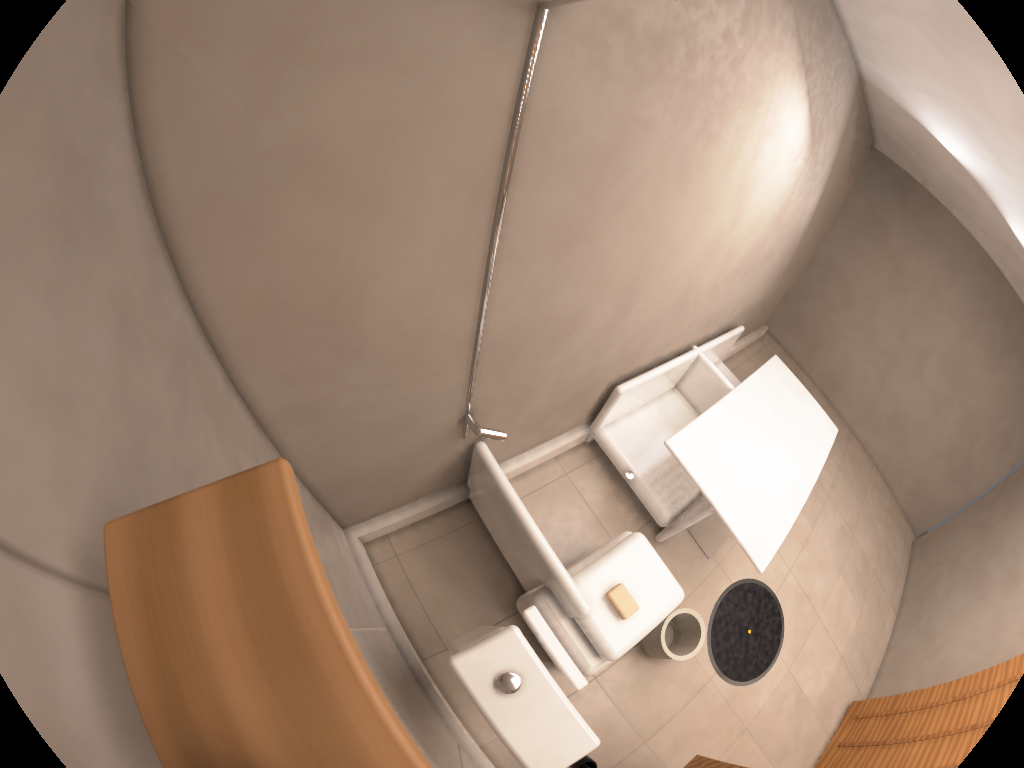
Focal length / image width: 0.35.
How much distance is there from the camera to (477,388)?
110.3cm

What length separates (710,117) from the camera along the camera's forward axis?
666 millimetres

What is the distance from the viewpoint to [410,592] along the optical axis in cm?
137.6

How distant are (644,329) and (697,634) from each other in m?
1.489

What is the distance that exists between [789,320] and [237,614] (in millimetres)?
4571

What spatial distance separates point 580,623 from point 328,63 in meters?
1.561

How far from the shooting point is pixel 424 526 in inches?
62.69

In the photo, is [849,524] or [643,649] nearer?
[643,649]

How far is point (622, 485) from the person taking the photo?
6.315 ft

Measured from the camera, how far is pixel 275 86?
0.268 metres

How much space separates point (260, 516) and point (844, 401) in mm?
4656

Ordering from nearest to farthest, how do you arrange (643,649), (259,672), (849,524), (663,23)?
(259,672) → (663,23) → (643,649) → (849,524)

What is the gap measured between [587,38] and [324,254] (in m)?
0.605

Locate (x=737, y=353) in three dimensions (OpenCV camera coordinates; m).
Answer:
(2.233, -0.302, 3.015)

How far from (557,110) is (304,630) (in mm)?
748

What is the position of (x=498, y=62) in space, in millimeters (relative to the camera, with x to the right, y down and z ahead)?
(-21, -504, 394)

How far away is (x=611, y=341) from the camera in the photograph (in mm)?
1370

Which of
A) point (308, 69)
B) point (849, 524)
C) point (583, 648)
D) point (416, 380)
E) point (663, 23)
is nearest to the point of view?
point (308, 69)

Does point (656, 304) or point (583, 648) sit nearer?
point (583, 648)

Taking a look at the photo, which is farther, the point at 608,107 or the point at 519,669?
the point at 519,669

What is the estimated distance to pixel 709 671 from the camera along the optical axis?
4.091ft

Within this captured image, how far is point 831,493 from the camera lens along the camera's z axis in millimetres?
2124

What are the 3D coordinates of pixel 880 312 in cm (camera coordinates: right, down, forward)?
(372.1, -72.2, 213.1)
